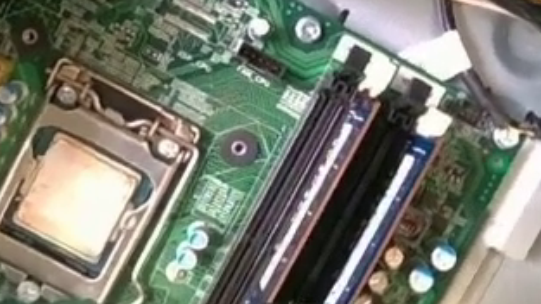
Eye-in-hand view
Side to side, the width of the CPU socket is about 5 centimeters.
